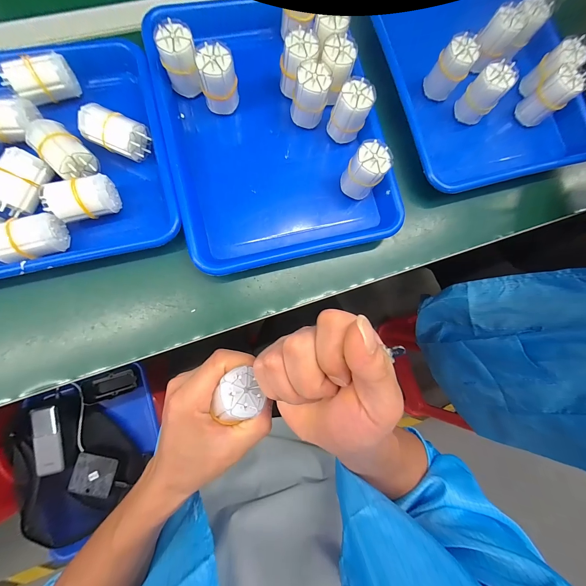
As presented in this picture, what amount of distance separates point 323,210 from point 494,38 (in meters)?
0.295

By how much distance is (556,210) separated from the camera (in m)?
0.362

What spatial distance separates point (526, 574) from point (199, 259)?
0.367 metres

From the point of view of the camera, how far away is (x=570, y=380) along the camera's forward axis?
440 millimetres

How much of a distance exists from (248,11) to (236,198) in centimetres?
22.7

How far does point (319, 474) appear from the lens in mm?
355

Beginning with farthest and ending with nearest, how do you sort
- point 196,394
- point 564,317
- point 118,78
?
point 564,317 → point 118,78 → point 196,394

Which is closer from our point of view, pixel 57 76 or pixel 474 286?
pixel 57 76

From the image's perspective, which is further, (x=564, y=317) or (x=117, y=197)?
(x=564, y=317)

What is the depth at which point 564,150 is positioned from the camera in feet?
1.204

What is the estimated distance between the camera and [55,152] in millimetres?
260

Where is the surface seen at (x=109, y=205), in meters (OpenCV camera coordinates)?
(-0.191, -0.091, 0.274)

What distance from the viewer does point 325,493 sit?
0.335 metres

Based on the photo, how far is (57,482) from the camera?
53.6 centimetres

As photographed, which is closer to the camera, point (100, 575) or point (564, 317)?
point (100, 575)

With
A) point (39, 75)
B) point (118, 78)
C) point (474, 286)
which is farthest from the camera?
point (474, 286)

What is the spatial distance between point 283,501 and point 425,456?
0.580ft

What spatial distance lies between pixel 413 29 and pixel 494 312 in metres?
0.521

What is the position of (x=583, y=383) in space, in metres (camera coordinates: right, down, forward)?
(0.454, 0.141, 0.424)

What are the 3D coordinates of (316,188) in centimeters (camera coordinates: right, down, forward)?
(3.2, -14.1, 35.4)

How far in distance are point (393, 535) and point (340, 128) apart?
403 mm

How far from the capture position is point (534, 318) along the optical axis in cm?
48.4

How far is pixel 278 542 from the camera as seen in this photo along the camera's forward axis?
0.925ft
